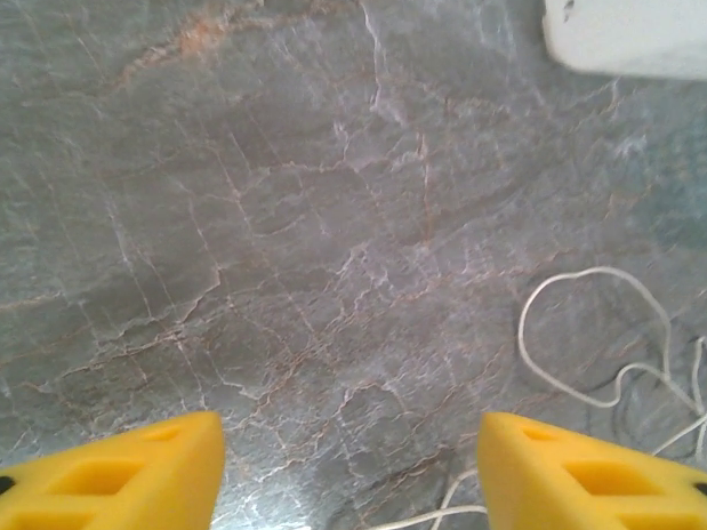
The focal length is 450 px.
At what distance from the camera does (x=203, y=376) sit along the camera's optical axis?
0.430 ft

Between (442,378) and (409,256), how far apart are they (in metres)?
0.047

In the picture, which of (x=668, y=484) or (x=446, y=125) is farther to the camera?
(x=446, y=125)

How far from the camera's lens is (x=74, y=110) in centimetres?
12.0

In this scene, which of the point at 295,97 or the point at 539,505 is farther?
the point at 295,97

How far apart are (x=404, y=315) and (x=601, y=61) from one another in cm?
13.8

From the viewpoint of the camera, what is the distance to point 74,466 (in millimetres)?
69

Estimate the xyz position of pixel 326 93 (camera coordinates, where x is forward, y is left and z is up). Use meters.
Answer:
(0.154, 0.009, 0.059)

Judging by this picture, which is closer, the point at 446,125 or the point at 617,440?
the point at 446,125

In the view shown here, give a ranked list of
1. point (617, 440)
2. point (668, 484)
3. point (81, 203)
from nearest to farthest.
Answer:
point (668, 484), point (81, 203), point (617, 440)

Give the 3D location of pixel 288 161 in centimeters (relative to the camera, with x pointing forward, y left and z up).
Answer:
(14.7, 2.1, 3.4)

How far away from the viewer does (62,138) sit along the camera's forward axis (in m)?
0.119

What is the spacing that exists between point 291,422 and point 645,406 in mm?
180

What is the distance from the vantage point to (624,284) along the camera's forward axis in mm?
217

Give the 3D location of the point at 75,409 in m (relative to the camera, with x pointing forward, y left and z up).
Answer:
(0.116, 0.074, -0.038)

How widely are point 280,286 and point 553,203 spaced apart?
0.129 m

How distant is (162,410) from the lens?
0.125 m

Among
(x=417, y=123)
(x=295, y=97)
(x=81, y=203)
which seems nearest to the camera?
(x=81, y=203)

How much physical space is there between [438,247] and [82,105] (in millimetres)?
123

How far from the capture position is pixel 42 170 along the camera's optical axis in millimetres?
116

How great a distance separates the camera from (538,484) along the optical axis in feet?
0.221

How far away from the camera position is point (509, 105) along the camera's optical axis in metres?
0.191

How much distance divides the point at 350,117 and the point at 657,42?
117 millimetres
